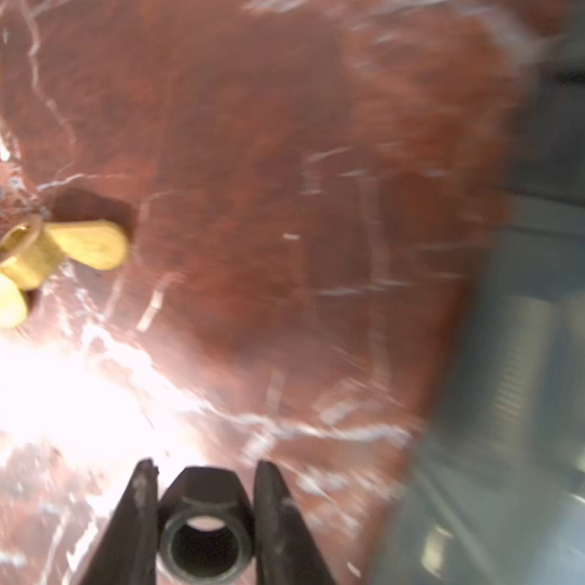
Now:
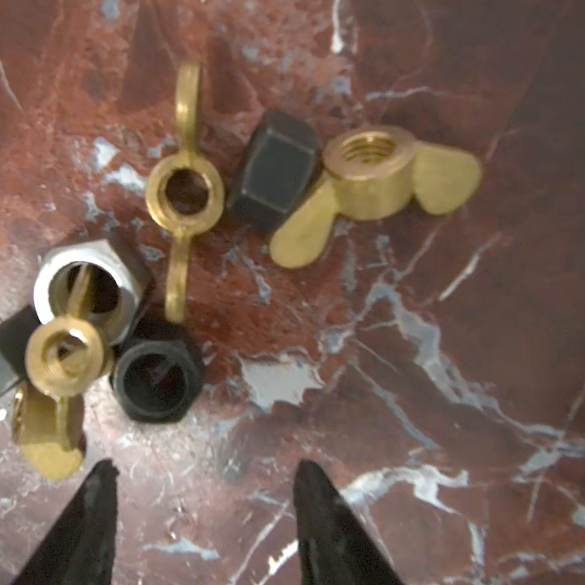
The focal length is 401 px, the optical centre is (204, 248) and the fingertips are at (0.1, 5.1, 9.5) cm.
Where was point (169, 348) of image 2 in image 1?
out of view
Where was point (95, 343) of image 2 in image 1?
out of view
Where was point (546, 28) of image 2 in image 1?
[158, 115]
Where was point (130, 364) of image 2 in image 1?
out of view
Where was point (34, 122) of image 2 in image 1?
out of view
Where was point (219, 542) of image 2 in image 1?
[23, 548]
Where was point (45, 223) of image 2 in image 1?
out of view
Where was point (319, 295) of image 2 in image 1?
[46, 342]
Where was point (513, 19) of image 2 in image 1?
[130, 113]
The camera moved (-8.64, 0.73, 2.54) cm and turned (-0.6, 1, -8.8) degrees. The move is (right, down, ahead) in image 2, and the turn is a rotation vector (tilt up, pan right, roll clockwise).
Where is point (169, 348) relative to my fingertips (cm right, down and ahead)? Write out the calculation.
In image 1: out of view, so can't triangulate
Depth: about 9.4 cm
Right of the camera = (x - centre x) * depth / focal length = (169 - 204) * 9.4 / 401 = -0.8 cm
Down from the camera = (y - centre y) * depth / focal length = (348 - 248) * 9.4 / 401 = 2.3 cm
From the fingertips = (right, down, depth) - fingertips = (-0.8, 2.3, 9.4) - (0.1, 5.1, 9.5) = (-0.9, -2.8, -0.1) cm
Between the fingers? no
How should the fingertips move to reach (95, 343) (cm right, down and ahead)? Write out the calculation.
In image 1: out of view, so can't triangulate
Depth: about 8.2 cm
Right of the camera = (x - centre x) * depth / focal length = (95 - 204) * 8.2 / 401 = -2.2 cm
Down from the camera = (y - centre y) * depth / focal length = (343 - 248) * 8.2 / 401 = 1.9 cm
From the fingertips = (right, down, depth) - fingertips = (-2.2, 1.9, 8.2) - (0.1, 5.1, 9.5) = (-2.3, -3.2, -1.3) cm
Between the fingers? no
